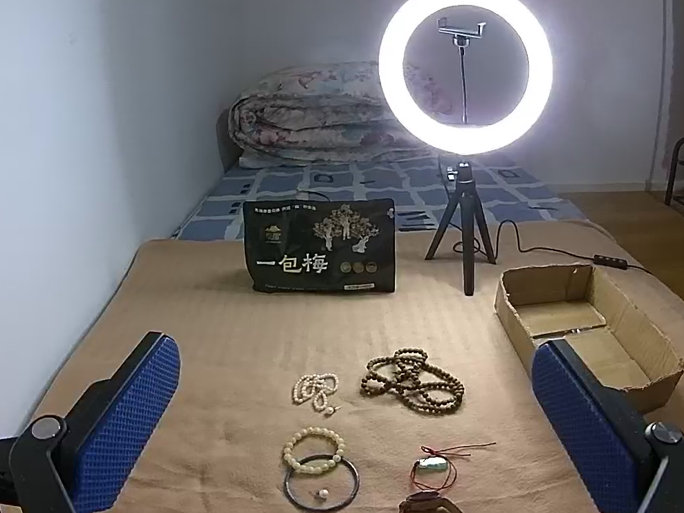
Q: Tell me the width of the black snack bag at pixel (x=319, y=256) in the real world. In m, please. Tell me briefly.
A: 0.142 m or so.
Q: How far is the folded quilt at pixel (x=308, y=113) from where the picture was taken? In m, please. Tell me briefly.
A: Estimated at 1.355 m.
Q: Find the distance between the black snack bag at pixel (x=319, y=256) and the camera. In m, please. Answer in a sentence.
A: I'd estimate 0.656 m.
